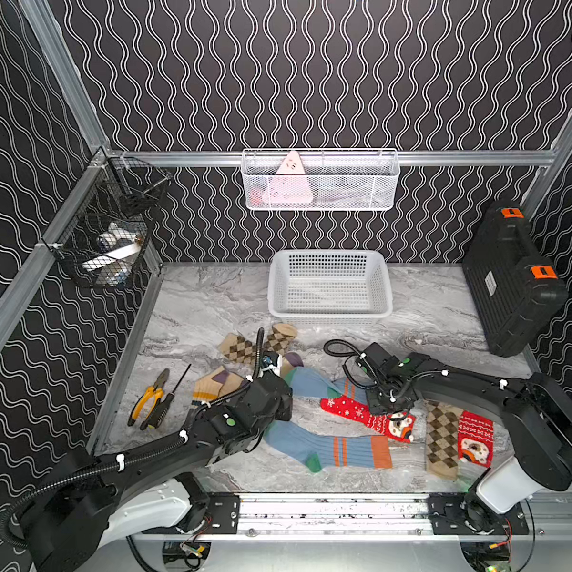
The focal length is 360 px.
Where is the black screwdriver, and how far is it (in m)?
(159, 413), 0.878 m
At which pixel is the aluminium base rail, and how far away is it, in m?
(232, 519), 0.747 m
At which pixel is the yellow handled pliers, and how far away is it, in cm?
(144, 407), 91.0 cm
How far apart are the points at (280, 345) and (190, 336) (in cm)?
27.3
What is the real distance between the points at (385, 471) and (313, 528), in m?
0.200
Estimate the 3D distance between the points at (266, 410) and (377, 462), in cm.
34.0
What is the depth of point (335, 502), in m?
0.785
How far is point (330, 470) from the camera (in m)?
0.821
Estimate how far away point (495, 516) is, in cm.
64.2
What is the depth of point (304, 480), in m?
0.807
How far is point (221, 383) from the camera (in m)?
0.929
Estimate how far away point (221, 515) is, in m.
0.753
